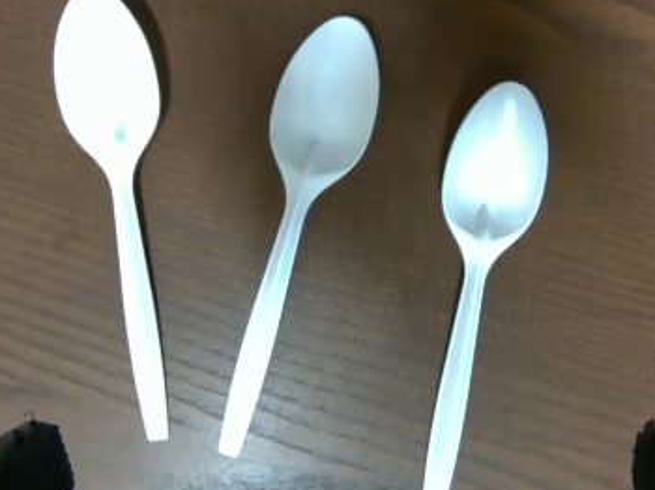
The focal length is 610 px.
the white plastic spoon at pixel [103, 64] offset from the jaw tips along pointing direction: 15.7 cm.
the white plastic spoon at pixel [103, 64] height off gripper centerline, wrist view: 3.3 cm up.
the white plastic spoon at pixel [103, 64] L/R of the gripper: Left.
